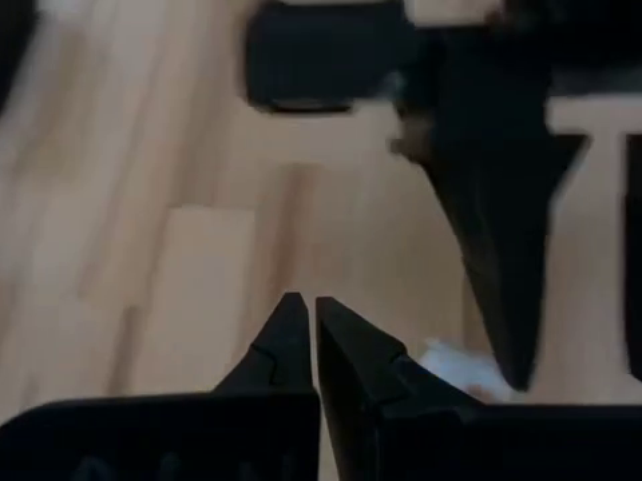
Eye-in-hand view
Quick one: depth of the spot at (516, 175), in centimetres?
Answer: Approx. 10.4 cm
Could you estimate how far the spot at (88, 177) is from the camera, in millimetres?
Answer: Approx. 217 mm
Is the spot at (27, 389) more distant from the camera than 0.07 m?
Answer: Yes
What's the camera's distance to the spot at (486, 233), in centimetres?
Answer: Approx. 11.1 cm
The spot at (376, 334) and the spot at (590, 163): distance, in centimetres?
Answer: Approx. 16.3 cm
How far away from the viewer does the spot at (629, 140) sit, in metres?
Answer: Approx. 0.136 m
